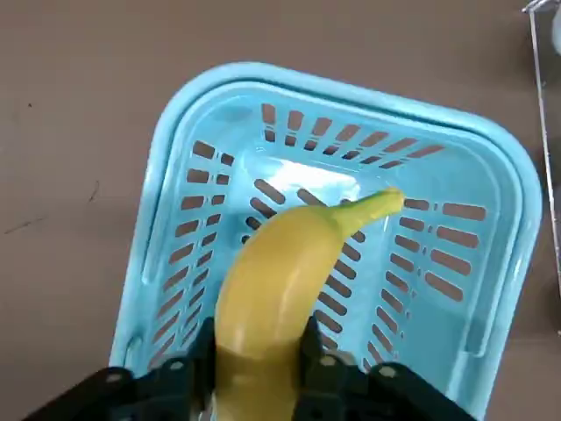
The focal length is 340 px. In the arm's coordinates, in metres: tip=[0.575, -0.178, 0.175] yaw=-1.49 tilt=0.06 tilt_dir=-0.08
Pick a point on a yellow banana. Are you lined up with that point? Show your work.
Yellow banana: at (279, 278)
Where the gripper would land: (263, 330)
Offset right in the picture ≈ 0.007 m
Offset up in the picture ≈ 0.029 m
Picture right, in the arm's axes = (cos(yaw), sin(yaw)) = (cos(-1.49), sin(-1.49)) = (0.081, -0.997)
Picture up, in the arm's axes = (-sin(yaw), cos(yaw)) = (0.997, 0.081)
Move = offset right · picture right + offset up · picture up = 0.007 · (0.081, -0.997) + 0.029 · (0.997, 0.081) = (0.029, -0.005) m
New position = tip + move = (0.575, -0.178) + (0.029, -0.005) = (0.604, -0.183) m
Length of the move = √(0.029² + (-0.005)²) = 0.029 m
Lined up (within 0.02 m)? 0.029 ≥ 0.02, so no
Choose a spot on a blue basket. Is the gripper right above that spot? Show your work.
Blue basket: at (334, 83)
Where the gripper would land: (263, 330)
Offset right in the picture ≈ 0.034 m
Offset up in the picture ≈ 0.116 m
Picture right, in the arm's axes = (cos(yaw), sin(yaw)) = (cos(-1.49), sin(-1.49)) = (0.081, -0.997)
Picture up, in the arm's axes = (-sin(yaw), cos(yaw)) = (0.997, 0.081)
Move = offset right · picture right + offset up · picture up = 0.034 · (0.081, -0.997) + 0.116 · (0.997, 0.081) = (0.118, -0.025) m
New position = tip + move = (0.575, -0.178) + (0.118, -0.025) = (0.693, -0.203) m
Length of the move = √(0.118² + (-0.025)²) = 0.121 m
Lined up (within 0.02 m)? 0.121 ≥ 0.02, so no
